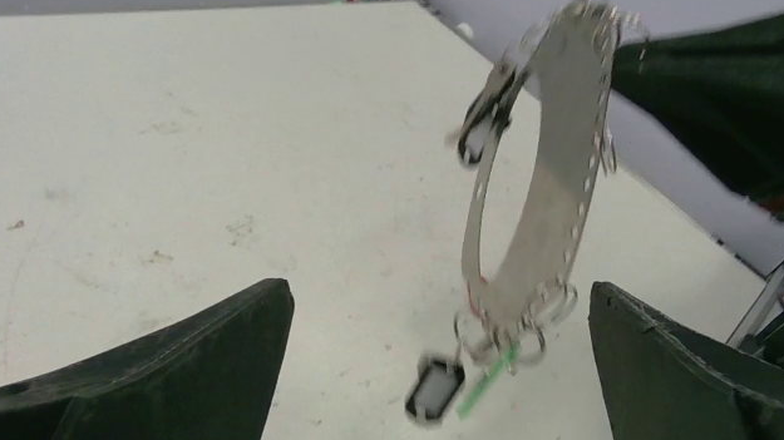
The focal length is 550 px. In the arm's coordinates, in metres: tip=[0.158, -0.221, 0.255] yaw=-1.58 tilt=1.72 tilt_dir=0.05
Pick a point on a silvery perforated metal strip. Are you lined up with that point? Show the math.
Silvery perforated metal strip: at (528, 293)
Going straight down, the gripper lands: below the picture
Offset right in the picture ≈ 0.055 m
Offset up in the picture ≈ 0.055 m
Picture right, in the arm's axes = (cos(yaw), sin(yaw)) = (cos(-1.58), sin(-1.58)) = (-0.009, -1.000)
Picture up, in the arm's axes = (-sin(yaw), cos(yaw)) = (1.000, -0.009)
Move = offset right × picture right + offset up × picture up = 0.055 × (-0.009, -1.000) + 0.055 × (1.000, -0.009) = (0.055, -0.055) m
New position = tip + move = (0.158, -0.221) + (0.055, -0.055) = (0.213, -0.276) m
Length of the move = √(0.055² + (-0.055)²) = 0.078 m
Lined up (within 0.02 m)? 0.078 ≥ 0.02, so no
